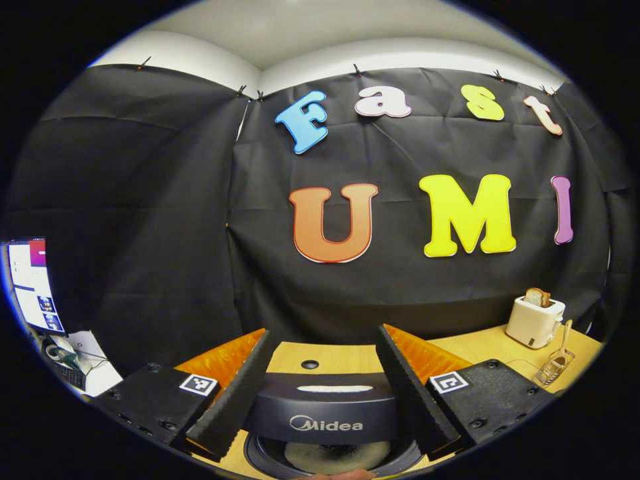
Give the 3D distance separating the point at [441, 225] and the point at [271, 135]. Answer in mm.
795 mm

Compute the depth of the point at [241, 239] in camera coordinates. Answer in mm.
759 mm

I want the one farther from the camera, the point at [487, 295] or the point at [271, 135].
the point at [271, 135]

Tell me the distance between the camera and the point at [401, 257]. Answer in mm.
621 mm

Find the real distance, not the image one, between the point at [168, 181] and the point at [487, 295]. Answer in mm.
1214 mm

